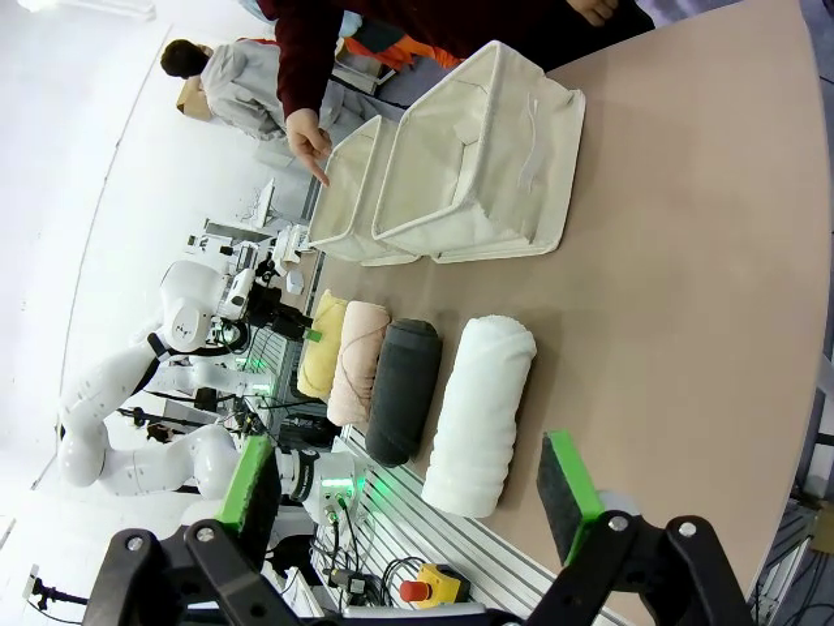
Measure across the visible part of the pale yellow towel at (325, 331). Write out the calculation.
Real span: about 21.7 cm
Endpoints: (311, 397), (333, 296)
Apparent span = sqrt((333 - 311)^2 + (397 - 296)^2) = 103 px
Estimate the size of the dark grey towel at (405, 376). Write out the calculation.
Real span: about 20.9 cm
Endpoints: (388, 466), (417, 320)
Apparent span = sqrt((417 - 388)^2 + (466 - 320)^2) = 149 px
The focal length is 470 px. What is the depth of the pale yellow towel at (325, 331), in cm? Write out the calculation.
Depth = focal length * real span / apparent span = 470 * 21.7 / 103 = 99.0 cm
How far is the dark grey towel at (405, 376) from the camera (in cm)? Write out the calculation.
Depth = focal length * real span / apparent span = 470 * 20.9 / 149 = 65.9 cm
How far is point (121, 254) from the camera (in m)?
4.33
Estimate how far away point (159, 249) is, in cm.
451.6
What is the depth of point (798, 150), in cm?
27.9
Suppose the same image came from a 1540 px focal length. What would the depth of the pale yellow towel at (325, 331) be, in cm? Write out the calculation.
Depth = focal length * real span / apparent span = 1540 * 21.7 / 103 = 324.4 cm
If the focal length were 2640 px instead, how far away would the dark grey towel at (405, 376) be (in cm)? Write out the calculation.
Depth = focal length * real span / apparent span = 2640 * 20.9 / 149 = 370.3 cm
